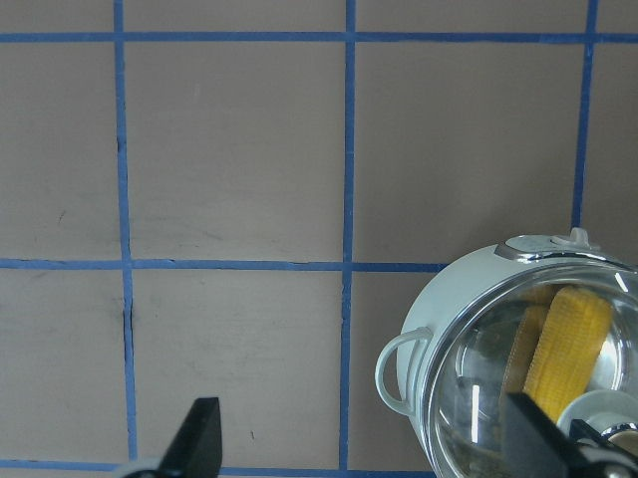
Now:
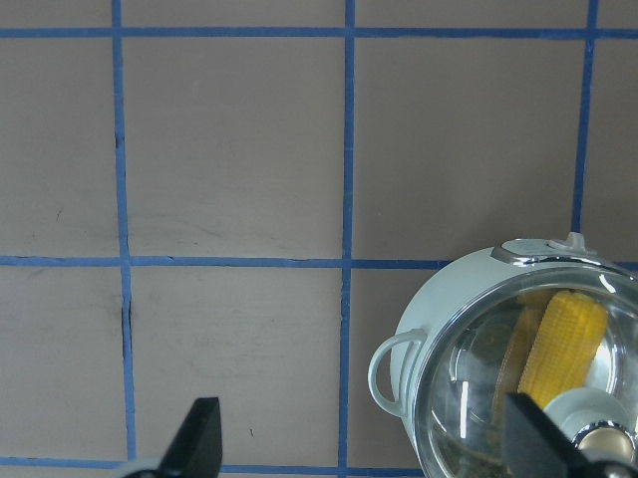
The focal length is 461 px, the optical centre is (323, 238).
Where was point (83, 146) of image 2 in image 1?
[85, 150]
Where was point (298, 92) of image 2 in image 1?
[299, 95]
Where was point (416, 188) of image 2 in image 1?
[416, 191]
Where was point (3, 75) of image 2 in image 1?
[6, 79]
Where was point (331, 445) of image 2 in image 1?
[332, 448]
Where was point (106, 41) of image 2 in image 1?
[108, 45]
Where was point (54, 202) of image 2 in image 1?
[56, 205]
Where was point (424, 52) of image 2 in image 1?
[424, 56]
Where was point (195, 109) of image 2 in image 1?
[197, 112]
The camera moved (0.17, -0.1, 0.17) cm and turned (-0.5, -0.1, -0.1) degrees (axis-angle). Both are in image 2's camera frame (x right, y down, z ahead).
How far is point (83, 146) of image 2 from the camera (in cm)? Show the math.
Same point in image 1: (85, 150)
Lens distortion: small
Without the rotation = (85, 150) rotated by (0.5, 0.1, 0.1) degrees = (86, 145)
Disparity in x = 86 - 83 = 3 px, too small to triangulate
Depth by eye ≈ 48.7 cm
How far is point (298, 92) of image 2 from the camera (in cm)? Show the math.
Same point in image 1: (299, 95)
Lens distortion: small
Without the rotation = (299, 95) rotated by (0.5, 0.1, 0.1) degrees = (300, 91)
Disparity in x = 300 - 298 = 2 px, too small to triangulate
Depth by eye ≈ 47.5 cm
